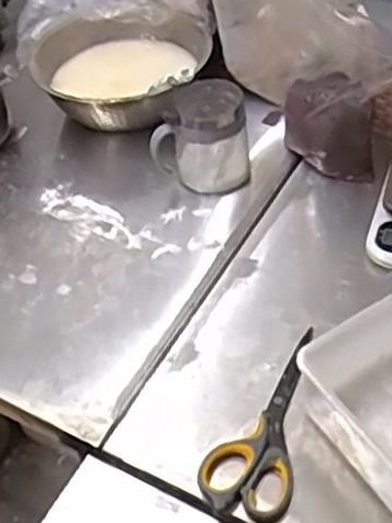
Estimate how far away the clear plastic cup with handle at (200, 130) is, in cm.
85.1
